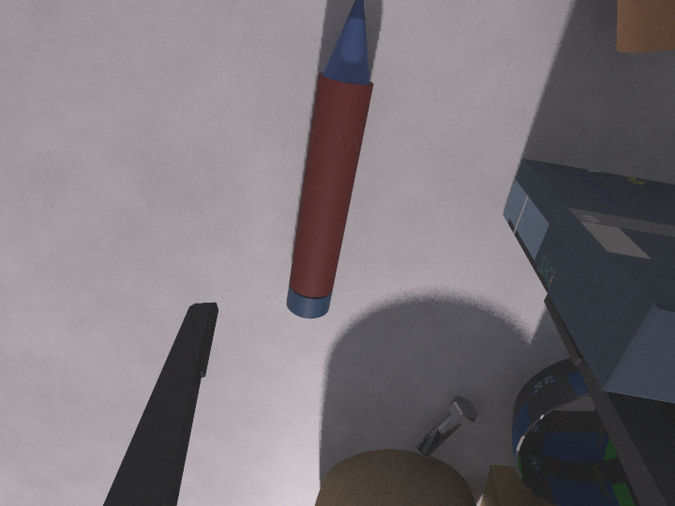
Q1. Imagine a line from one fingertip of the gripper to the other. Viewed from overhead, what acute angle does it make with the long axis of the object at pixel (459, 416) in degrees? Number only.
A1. 61

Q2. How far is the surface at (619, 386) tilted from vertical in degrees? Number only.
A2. 89

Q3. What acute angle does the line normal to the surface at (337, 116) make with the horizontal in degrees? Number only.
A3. 89

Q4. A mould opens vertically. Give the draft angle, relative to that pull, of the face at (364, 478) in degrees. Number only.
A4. 6

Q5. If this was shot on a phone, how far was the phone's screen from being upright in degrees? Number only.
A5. 61

